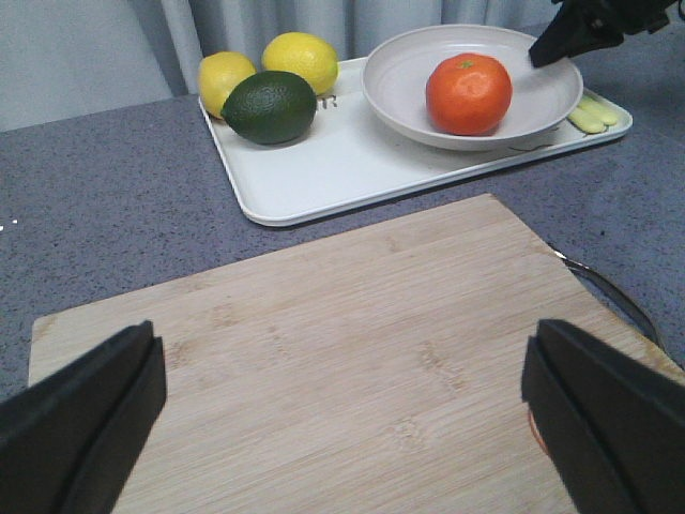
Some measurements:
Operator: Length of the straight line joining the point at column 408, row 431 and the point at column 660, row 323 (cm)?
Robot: Roughly 17.8 cm.
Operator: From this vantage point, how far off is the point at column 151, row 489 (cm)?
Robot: About 24.2 cm from the camera.
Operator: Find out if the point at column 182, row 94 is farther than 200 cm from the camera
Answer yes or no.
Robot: No
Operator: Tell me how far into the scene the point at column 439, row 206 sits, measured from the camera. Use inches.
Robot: 16.7 in or so.
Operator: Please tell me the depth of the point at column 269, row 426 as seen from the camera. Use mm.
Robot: The camera is 265 mm from the point at column 269, row 426.
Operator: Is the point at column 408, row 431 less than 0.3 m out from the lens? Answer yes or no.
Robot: Yes
